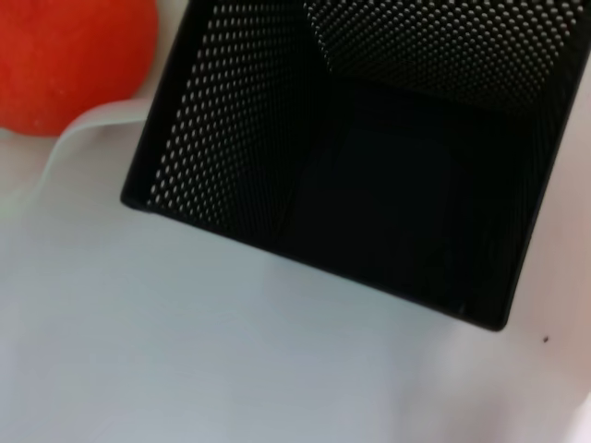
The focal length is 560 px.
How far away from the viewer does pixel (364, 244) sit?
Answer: 20.3 cm
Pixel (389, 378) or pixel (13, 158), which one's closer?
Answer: pixel (389, 378)
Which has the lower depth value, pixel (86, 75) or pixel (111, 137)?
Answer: pixel (86, 75)
